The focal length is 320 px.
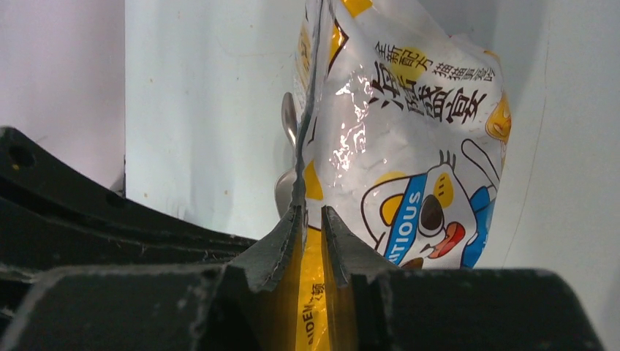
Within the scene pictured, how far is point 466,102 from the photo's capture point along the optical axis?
0.669ft

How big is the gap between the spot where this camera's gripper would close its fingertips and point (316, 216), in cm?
1.7

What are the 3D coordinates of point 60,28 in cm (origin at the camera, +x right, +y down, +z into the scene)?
(-44.0, -26.0, 54.4)

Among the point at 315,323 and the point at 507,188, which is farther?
the point at 507,188

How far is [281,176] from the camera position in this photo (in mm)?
440

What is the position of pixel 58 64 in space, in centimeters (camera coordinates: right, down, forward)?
(-45.2, -20.0, 55.5)

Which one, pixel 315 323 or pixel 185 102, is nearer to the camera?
pixel 315 323

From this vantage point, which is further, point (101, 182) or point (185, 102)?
point (101, 182)

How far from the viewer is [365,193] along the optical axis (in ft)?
0.558

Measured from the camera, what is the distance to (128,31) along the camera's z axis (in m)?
0.575

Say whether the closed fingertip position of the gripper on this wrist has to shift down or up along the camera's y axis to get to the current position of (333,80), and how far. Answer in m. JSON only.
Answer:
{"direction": "up", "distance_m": 0.062}

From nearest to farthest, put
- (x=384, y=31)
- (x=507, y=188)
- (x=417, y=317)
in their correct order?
(x=417, y=317) < (x=384, y=31) < (x=507, y=188)

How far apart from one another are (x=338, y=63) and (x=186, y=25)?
1.531 ft

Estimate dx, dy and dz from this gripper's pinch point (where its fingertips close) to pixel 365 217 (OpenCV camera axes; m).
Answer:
(0.030, 0.005, 0.025)

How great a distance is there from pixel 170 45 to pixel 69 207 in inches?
20.01

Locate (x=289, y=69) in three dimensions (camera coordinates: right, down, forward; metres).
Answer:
(-0.032, -0.149, 0.433)

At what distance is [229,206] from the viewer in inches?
20.54

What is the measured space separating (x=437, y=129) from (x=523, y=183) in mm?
193

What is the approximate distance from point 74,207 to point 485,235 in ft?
0.766

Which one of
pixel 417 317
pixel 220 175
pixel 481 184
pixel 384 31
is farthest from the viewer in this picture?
pixel 220 175

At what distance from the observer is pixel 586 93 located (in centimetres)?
29.1

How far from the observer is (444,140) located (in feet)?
0.663

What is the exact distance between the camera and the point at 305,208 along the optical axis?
16.4 cm

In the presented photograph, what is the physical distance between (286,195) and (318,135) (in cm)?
27.3

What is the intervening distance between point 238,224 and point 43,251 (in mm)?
430

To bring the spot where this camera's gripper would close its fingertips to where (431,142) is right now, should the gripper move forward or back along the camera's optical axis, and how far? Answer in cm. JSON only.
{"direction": "forward", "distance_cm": 3.8}

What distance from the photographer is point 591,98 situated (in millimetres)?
290
